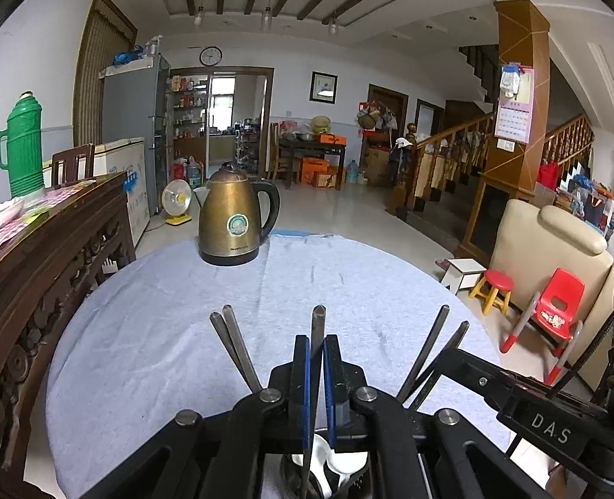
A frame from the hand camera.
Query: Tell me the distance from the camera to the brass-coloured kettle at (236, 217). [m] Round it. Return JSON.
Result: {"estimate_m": 0.6}
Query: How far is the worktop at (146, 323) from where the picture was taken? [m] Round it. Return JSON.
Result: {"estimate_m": 0.4}
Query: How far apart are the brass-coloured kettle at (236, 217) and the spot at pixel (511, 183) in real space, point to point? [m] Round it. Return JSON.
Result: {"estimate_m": 2.2}
